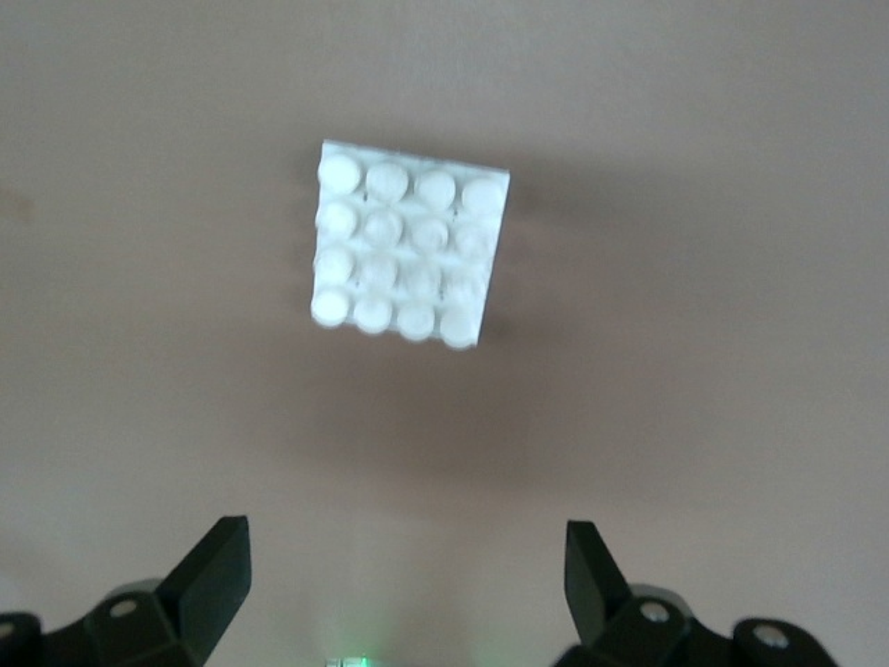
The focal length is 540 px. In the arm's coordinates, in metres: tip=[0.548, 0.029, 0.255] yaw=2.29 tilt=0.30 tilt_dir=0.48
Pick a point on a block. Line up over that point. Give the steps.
Block: pixel (409, 223)
Spot straight below the gripper: (452, 288)
Error right in the picture: about -0.030 m
Error up in the picture: about 0.045 m
Picture right, in the arm's axes = (cos(yaw), sin(yaw)) = (cos(2.29), sin(2.29)) = (-0.659, 0.752)
Picture up, in the arm's axes = (-sin(yaw), cos(yaw)) = (-0.752, -0.659)
Move = error right * picture right + error up * picture up = -0.030 * (-0.659, 0.752) + 0.045 * (-0.752, -0.659) = (-0.014, -0.052) m
Target = tip + move = (0.548, 0.029) + (-0.014, -0.052) = (0.534, -0.023) m
Length of the move = sqrt((-0.014)^2 + (-0.052)^2) = 0.054 m
Lined up before moving (within 0.02 m)? 0.054 >= 0.02, so no
